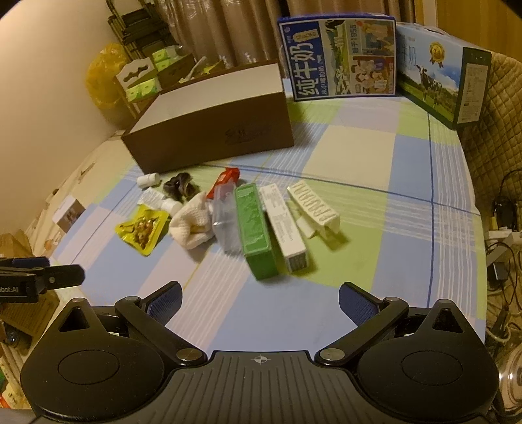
Of the big brown cardboard box near (234, 112) and the white box near (292, 246), which sits deeper in the scene? Answer: It would be the big brown cardboard box.
is the white box near (292, 246) thinner than 4.9 cm across
(Y/N) Answer: Y
Measure the straight-line distance from the white box near (292, 246) to the white cloth near (191, 225). Answer: Just about 15.2 cm.
Determine whether the white cloth near (191, 225) is narrower than 4 cm. (Y/N) Answer: N
Give me the range from the camera to the white cloth near (191, 225). Answer: 33.8 cm.
